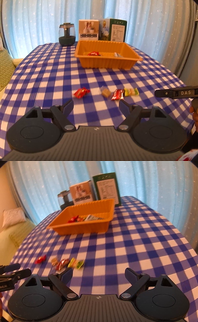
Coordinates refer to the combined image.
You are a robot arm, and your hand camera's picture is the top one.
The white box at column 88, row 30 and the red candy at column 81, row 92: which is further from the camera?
It would be the white box.
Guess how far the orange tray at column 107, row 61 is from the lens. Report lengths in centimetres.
I'd estimate 34.6 centimetres.
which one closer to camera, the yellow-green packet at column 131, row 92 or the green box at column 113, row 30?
That's the yellow-green packet.
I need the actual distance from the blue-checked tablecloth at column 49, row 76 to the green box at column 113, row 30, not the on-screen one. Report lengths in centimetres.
I'd say 43.8 centimetres.
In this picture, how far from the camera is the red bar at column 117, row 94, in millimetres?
245 millimetres or so.
